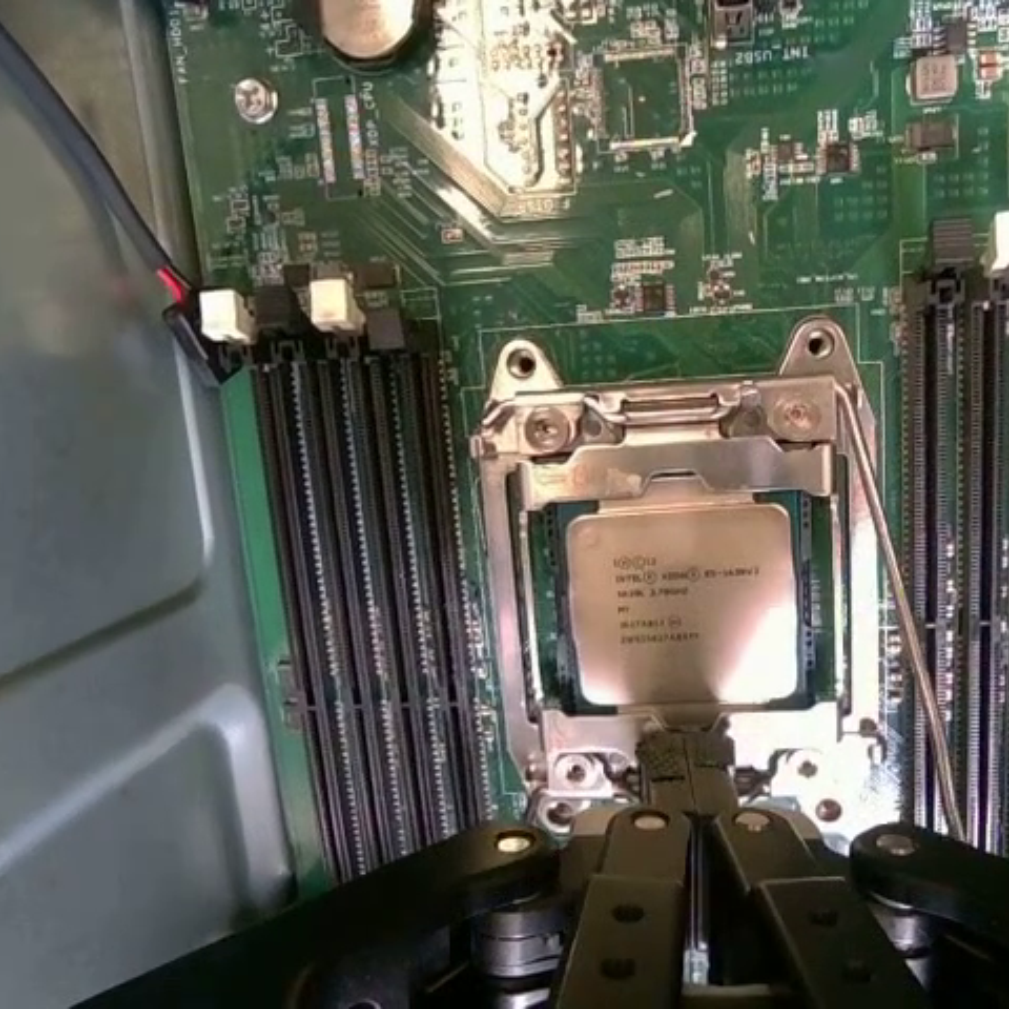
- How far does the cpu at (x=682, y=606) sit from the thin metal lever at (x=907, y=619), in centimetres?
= 4.4
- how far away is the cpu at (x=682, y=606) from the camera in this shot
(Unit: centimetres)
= 15.7
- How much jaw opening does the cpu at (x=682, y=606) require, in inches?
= 1.7
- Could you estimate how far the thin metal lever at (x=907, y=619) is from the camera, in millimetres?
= 160
